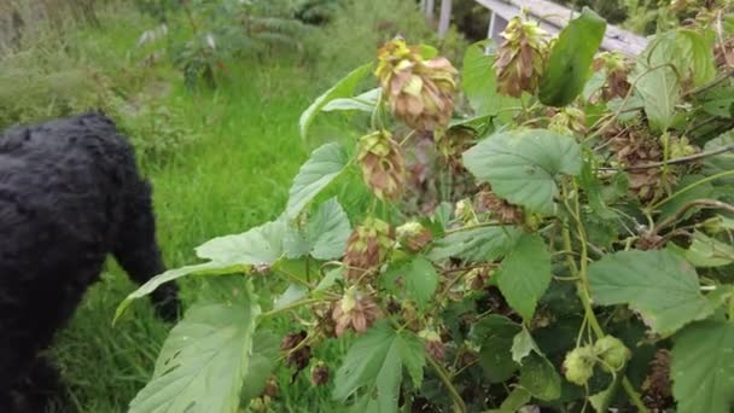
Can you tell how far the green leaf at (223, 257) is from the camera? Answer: 498 mm
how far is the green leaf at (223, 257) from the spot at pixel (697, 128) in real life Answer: 270 mm
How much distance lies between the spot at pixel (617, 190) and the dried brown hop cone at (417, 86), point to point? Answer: 145 mm
